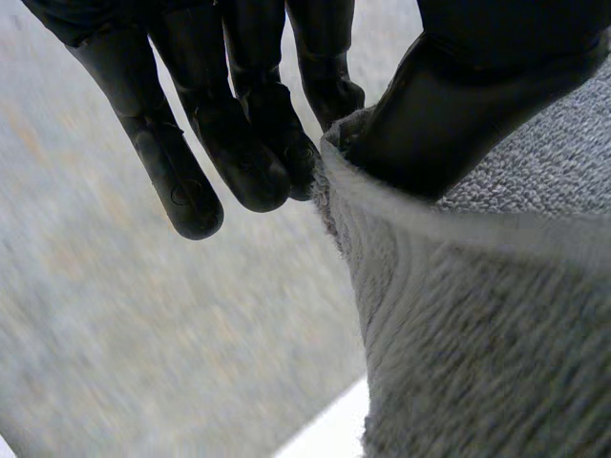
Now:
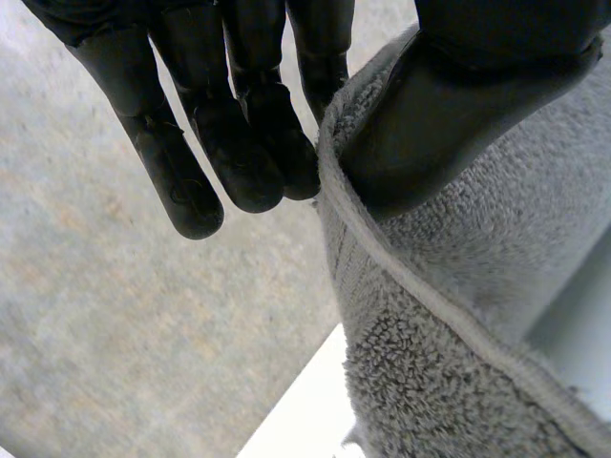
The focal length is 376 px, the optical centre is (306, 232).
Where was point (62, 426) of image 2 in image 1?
[61, 422]
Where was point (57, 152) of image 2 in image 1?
[118, 141]
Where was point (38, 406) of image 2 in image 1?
[44, 397]
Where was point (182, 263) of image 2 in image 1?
[216, 278]
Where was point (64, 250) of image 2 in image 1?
[103, 241]
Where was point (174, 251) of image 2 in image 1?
[210, 263]
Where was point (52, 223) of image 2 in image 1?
[98, 212]
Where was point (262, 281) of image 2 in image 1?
[292, 313]
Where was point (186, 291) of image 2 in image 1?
[214, 308]
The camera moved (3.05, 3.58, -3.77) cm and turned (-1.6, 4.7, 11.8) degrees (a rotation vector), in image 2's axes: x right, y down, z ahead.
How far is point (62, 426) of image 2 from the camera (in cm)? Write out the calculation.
In image 1: (61, 422)
Lens distortion: small
Corrected for the turn = (61, 422) rotated by (1.6, -4.7, -11.8) degrees = (65, 470)
Parallax in y = 470 − 426 = 44 px
Pixels from centre = 470 − 232 = 238 px
Depth = (focal length × move down − pixels from centre × move ahead) / parallax = (376 × 3.58 − 238 × (-3.77)) / 44 = (1346.08 − (-897.26)) / 44 = 2243.34 / 44 = 51.0 cm
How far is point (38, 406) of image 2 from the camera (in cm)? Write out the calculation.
In image 1: (44, 397)
Lens distortion: small
Corrected for the turn = (44, 397) rotated by (1.6, -4.7, -11.8) degrees = (41, 449)
Parallax in y = 449 − 406 = 43 px
Pixels from centre = 449 − 232 = 217 px
Depth = (focal length × move down − pixels from centre × move ahead) / parallax = (376 × 3.58 − 217 × (-3.77)) / 43 = (1346.08 − (-818.09)) / 43 = 2164.17 / 43 = 50.3 cm
